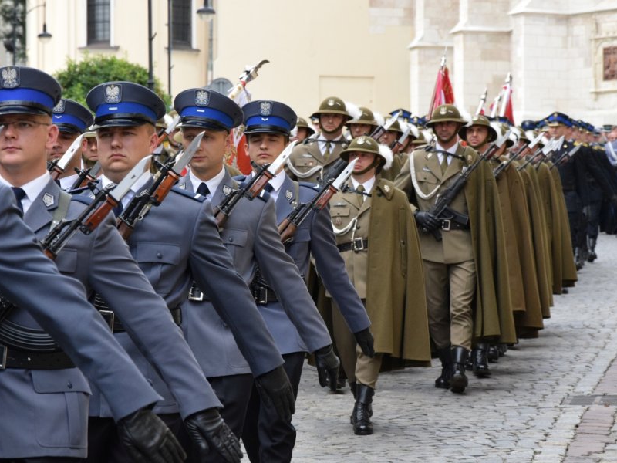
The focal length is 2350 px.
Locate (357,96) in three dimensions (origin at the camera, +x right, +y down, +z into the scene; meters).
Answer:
(1.53, -4.21, 73.45)

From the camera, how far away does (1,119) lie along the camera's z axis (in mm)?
6901

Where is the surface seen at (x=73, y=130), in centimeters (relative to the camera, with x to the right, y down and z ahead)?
(-119, -51, 1190)

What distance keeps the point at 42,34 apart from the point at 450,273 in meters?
41.6

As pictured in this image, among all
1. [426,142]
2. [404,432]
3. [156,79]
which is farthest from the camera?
[156,79]

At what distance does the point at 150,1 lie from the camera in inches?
1617

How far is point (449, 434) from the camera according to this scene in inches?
542

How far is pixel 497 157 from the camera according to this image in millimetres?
19206

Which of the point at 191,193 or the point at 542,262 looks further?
the point at 542,262

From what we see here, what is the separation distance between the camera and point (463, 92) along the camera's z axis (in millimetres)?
62482

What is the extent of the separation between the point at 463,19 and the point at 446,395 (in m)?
47.1

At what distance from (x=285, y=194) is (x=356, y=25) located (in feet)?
200

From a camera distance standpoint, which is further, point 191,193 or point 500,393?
point 500,393

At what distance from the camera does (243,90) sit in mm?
18930

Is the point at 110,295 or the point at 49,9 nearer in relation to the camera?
the point at 110,295

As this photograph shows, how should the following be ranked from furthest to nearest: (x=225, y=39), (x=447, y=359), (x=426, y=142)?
1. (x=225, y=39)
2. (x=426, y=142)
3. (x=447, y=359)

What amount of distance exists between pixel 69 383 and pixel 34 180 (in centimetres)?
64

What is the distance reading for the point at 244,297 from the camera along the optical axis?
8.20m

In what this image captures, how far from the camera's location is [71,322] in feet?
19.5

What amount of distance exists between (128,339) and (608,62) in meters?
51.5

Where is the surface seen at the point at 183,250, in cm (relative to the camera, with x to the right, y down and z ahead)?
(-44, 7, 826)

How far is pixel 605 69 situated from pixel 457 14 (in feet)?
40.4

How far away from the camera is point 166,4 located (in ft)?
222
